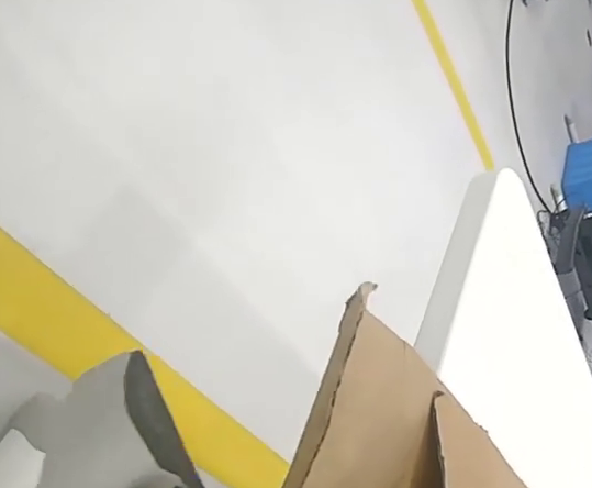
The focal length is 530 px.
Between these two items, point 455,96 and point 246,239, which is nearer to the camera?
point 246,239

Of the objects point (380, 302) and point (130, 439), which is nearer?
point (130, 439)

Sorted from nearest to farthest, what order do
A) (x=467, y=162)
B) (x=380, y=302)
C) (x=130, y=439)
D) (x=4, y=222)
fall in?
(x=130, y=439) → (x=4, y=222) → (x=380, y=302) → (x=467, y=162)

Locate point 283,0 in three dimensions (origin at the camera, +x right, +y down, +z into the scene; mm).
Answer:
(-16, -480, 1222)

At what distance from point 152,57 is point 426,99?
3.131ft

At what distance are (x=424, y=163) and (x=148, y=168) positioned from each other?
91.3cm

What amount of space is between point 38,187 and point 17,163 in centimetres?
3.4

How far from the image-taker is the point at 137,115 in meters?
0.887

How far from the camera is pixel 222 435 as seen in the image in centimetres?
83.2

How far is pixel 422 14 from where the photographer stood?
1748 mm

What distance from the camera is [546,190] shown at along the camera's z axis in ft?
8.335

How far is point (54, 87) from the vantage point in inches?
31.54

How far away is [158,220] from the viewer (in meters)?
0.865

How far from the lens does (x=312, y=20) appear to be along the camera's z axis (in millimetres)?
1290

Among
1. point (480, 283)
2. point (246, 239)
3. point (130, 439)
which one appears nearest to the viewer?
point (130, 439)

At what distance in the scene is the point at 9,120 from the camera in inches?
29.29

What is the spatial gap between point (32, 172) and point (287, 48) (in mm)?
620

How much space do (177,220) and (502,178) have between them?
692mm

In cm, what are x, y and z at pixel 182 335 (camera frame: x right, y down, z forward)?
(-17.1, 13.8, 83.6)

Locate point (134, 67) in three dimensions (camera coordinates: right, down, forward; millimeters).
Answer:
(-228, -248, 903)

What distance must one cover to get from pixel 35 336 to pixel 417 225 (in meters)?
1.028

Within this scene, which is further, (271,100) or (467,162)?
(467,162)

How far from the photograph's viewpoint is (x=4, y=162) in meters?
0.725
